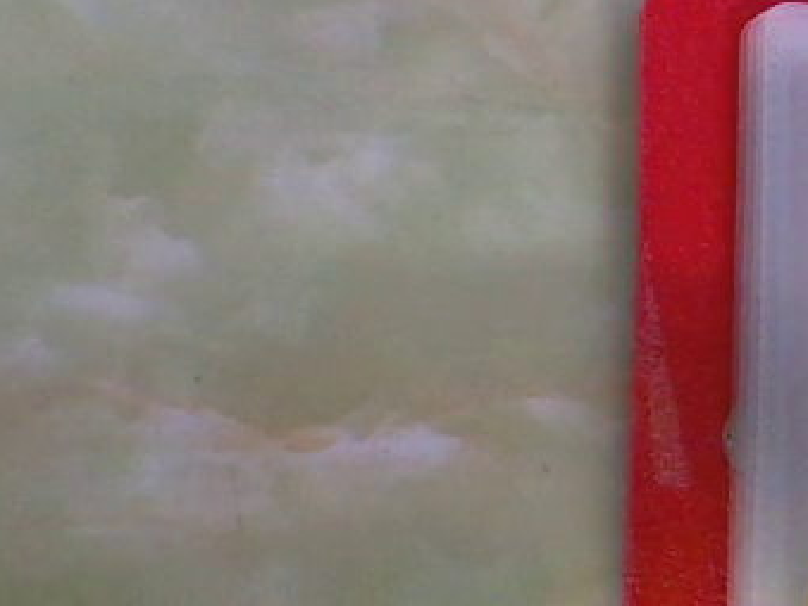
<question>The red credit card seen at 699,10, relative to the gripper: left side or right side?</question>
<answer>The answer is right.</answer>
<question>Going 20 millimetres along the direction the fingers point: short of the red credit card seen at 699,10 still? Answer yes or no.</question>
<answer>yes</answer>
